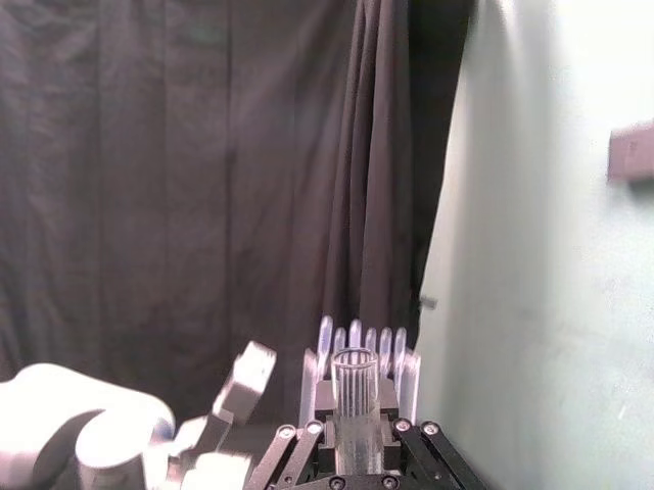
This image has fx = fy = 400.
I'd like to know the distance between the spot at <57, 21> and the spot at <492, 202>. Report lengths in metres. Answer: About 1.224 m
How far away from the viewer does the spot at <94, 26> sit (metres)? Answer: About 1.038 m
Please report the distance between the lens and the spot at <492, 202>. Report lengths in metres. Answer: About 1.080 m
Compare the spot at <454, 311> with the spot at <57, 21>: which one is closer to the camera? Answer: The spot at <57, 21>
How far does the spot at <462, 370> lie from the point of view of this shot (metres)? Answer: About 1.268 m
